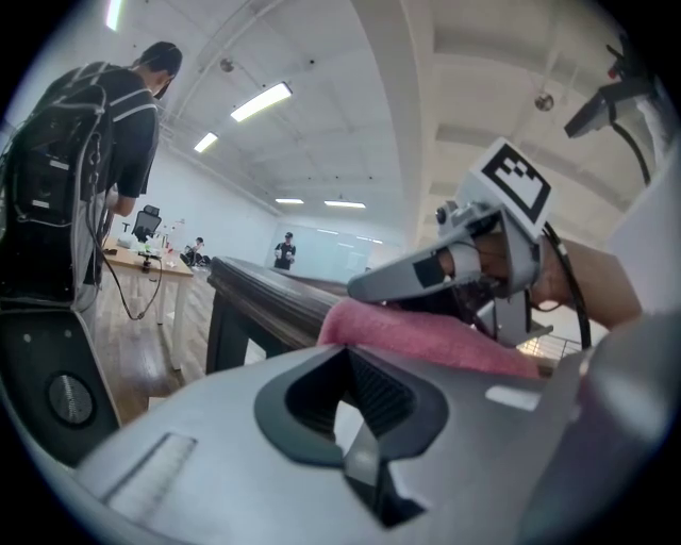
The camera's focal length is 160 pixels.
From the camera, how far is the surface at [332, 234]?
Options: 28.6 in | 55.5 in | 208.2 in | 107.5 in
208.2 in
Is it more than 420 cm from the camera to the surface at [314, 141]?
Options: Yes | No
No
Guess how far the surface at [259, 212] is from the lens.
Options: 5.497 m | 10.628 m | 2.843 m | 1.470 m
5.497 m
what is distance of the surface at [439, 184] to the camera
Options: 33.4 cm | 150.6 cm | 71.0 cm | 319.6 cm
319.6 cm
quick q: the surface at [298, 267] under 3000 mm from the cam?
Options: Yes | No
No
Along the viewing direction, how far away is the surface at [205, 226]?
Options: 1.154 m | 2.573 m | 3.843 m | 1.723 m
3.843 m
